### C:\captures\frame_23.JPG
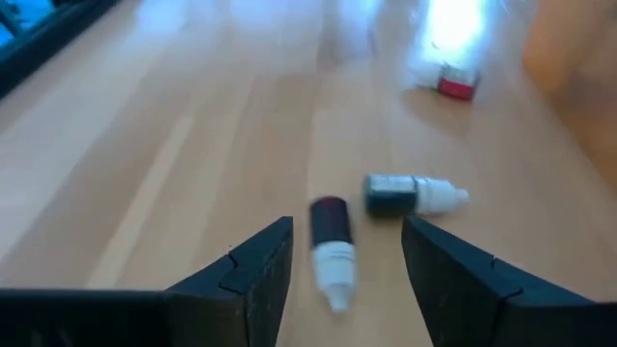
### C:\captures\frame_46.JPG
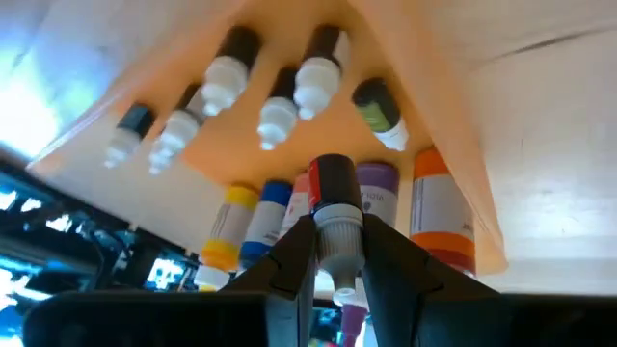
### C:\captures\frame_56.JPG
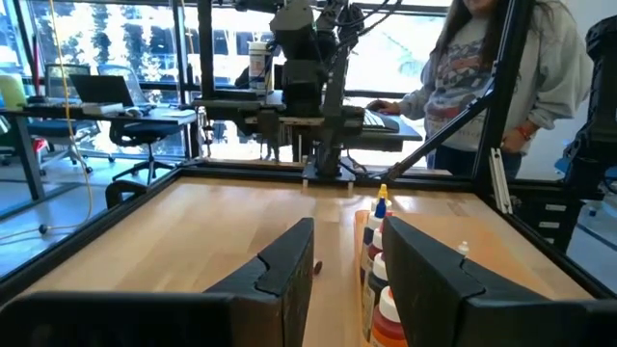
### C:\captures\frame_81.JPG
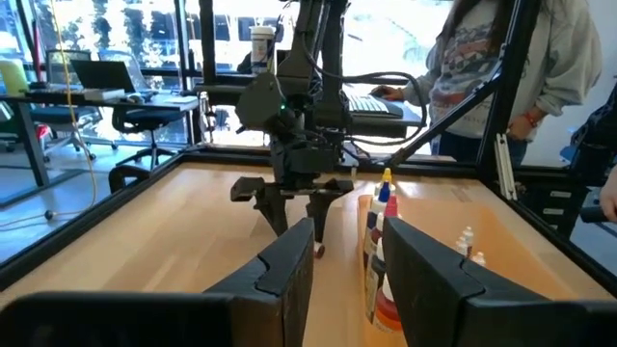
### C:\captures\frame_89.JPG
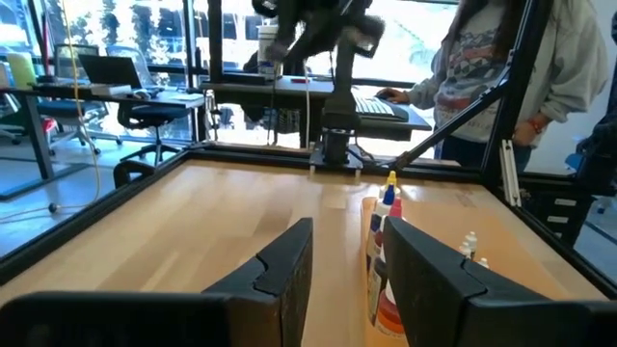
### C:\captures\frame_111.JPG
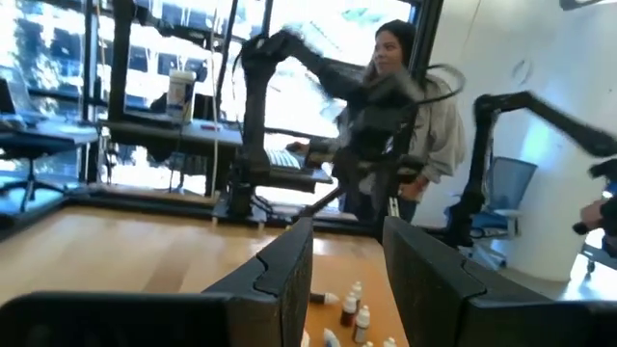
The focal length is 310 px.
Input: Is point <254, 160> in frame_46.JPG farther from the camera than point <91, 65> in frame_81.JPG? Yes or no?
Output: No
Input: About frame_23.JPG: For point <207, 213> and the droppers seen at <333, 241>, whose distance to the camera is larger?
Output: point <207, 213>
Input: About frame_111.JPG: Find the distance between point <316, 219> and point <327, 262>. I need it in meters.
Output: 0.190
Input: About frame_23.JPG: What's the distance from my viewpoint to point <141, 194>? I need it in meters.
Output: 0.169
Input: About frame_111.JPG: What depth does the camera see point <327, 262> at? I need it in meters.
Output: 0.635
